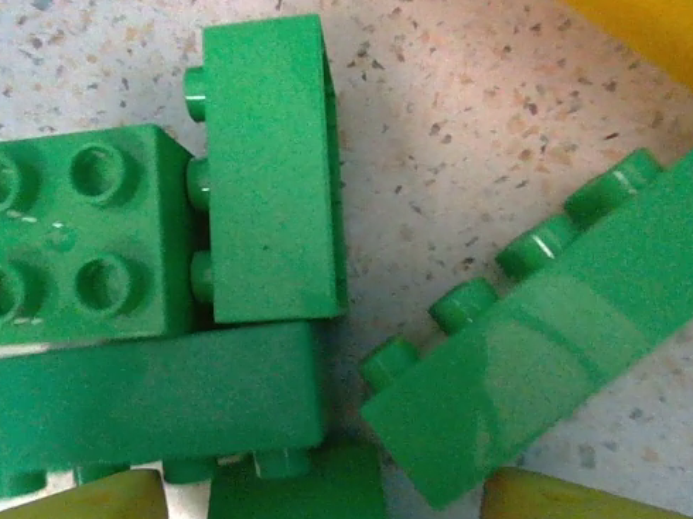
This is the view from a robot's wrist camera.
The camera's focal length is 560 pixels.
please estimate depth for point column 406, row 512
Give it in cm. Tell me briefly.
The depth of point column 406, row 512 is 11.0 cm.

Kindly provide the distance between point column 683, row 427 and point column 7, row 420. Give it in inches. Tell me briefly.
Between point column 683, row 427 and point column 7, row 420, the distance is 4.8 in.

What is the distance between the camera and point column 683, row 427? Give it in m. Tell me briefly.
Relative to the camera, point column 683, row 427 sits at a depth of 0.108 m.

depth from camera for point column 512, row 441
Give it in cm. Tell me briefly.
From where the picture was taken, point column 512, row 441 is about 8.1 cm away.

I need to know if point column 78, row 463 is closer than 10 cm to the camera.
yes

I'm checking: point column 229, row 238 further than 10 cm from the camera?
no

